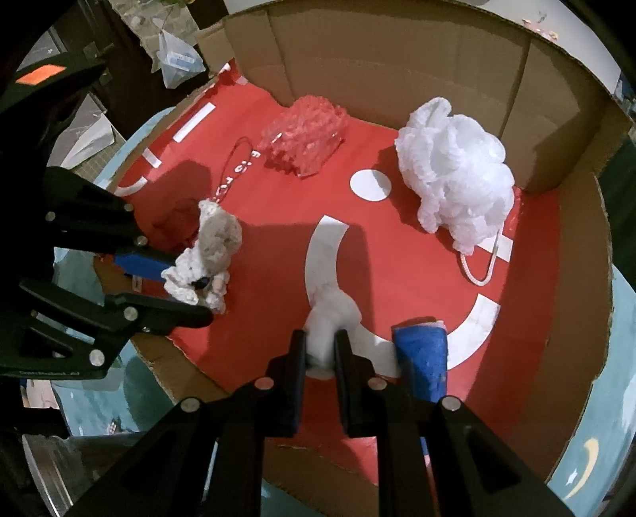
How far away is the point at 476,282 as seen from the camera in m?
0.13

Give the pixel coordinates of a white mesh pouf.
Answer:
(453, 171)

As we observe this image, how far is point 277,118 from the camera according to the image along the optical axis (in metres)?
0.15

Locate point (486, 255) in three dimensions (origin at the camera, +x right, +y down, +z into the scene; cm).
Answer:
(11.8, -1.4, 14.2)

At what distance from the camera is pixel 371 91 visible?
167 mm

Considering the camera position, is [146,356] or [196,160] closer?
[146,356]

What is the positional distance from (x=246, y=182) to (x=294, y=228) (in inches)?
2.88

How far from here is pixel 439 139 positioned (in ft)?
0.33

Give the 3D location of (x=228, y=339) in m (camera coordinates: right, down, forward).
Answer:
(-0.059, 0.042, 0.148)

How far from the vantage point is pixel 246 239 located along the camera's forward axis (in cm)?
17.4

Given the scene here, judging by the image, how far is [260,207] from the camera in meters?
0.18

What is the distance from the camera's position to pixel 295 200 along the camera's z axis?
0.18 meters

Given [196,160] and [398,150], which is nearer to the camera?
[398,150]

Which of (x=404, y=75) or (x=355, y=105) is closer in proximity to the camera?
(x=404, y=75)

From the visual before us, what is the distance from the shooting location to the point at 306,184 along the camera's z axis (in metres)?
0.18

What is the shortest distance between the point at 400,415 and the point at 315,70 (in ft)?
0.86

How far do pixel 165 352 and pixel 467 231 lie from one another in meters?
0.20

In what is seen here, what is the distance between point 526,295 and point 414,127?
0.423 feet

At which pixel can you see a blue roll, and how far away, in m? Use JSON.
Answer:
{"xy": [423, 358], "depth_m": 0.114}
